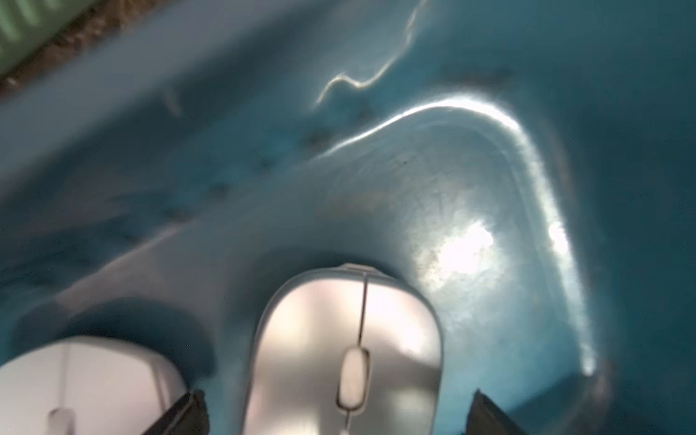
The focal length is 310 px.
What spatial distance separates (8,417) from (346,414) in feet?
0.324

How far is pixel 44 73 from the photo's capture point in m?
0.081

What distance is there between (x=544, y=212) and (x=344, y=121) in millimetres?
68

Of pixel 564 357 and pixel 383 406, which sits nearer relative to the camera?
pixel 383 406

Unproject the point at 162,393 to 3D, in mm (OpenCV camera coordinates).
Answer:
(-56, 49, 89)

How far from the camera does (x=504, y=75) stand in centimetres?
9.1

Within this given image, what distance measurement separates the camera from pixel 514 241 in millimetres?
103

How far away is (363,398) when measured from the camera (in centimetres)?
8.8

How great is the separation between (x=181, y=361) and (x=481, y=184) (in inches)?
4.37

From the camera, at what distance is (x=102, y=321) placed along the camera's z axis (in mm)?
96

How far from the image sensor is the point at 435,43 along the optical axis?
8.6 centimetres

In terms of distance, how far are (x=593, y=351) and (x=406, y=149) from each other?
97 mm

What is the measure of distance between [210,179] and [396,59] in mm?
60

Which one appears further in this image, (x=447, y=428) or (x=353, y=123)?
(x=447, y=428)

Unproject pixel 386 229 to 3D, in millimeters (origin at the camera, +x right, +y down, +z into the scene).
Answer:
(11, 4, 98)

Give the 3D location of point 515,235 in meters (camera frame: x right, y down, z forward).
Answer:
(0.053, 0.006, 0.103)

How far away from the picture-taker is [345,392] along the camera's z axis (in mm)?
87

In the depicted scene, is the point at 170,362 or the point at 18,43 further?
the point at 170,362

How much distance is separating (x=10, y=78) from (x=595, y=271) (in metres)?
0.181

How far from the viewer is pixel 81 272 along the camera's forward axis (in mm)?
92

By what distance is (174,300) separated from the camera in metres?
0.097
